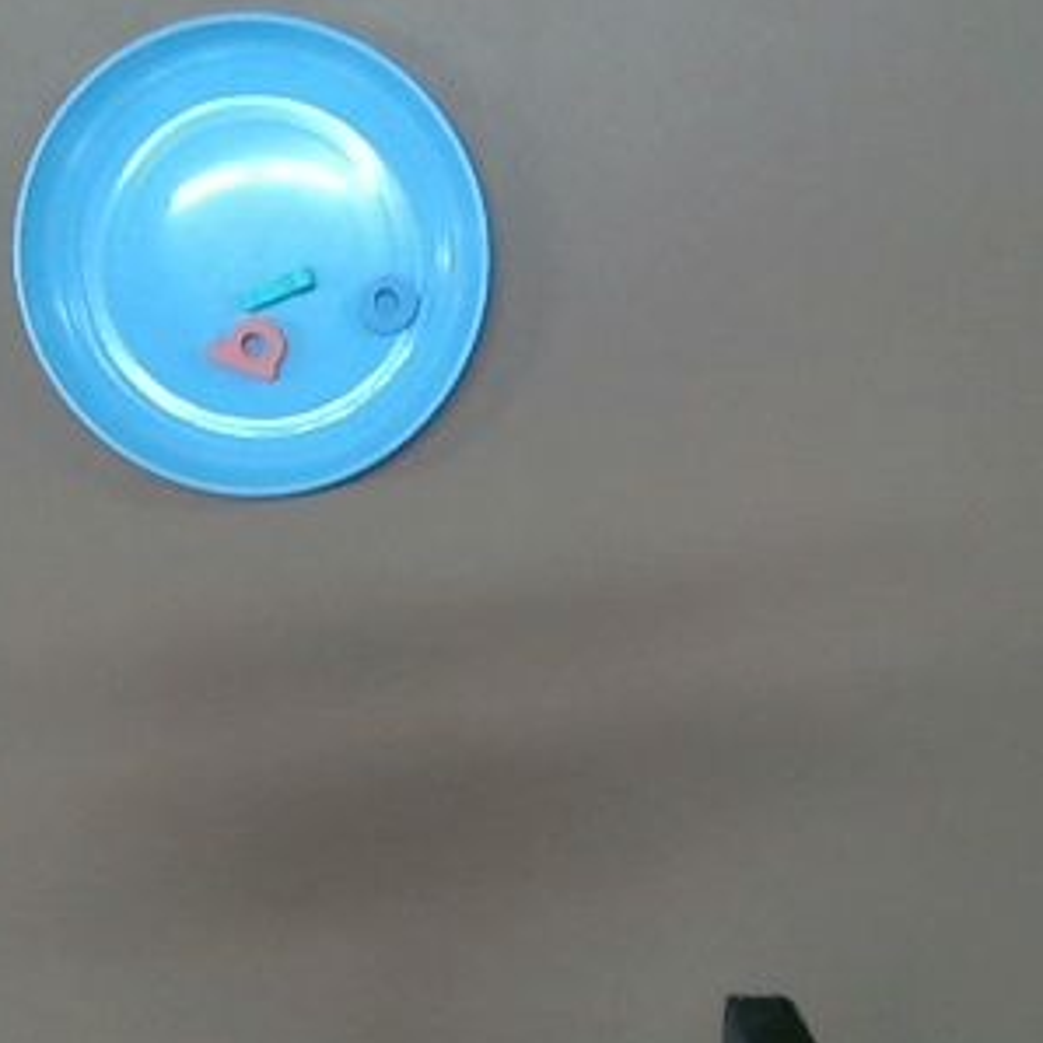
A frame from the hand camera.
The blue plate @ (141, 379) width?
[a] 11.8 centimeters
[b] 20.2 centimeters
b
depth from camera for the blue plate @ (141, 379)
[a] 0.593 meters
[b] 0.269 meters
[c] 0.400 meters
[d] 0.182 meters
a
